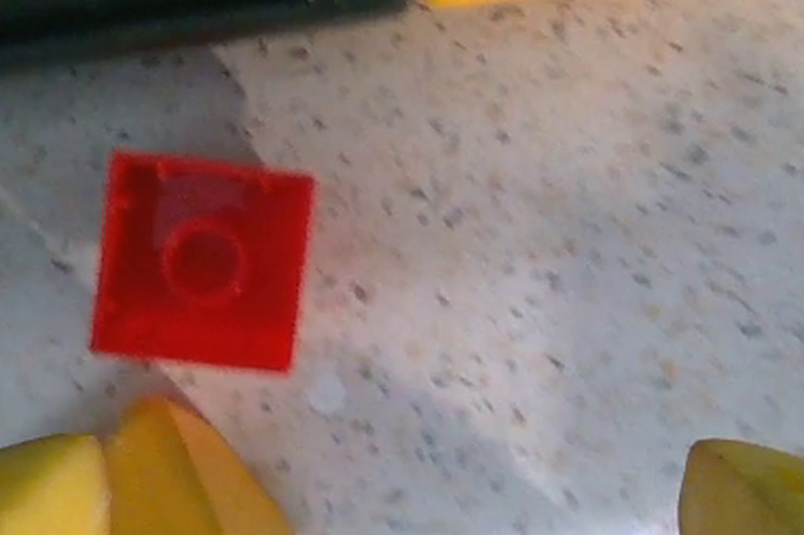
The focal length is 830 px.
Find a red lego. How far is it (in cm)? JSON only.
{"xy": [202, 261], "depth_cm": 13.0}
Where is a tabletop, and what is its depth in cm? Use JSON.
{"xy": [656, 204], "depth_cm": 15.6}
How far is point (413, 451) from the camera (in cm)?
15.4
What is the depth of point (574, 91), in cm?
15.5
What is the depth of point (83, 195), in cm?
14.8
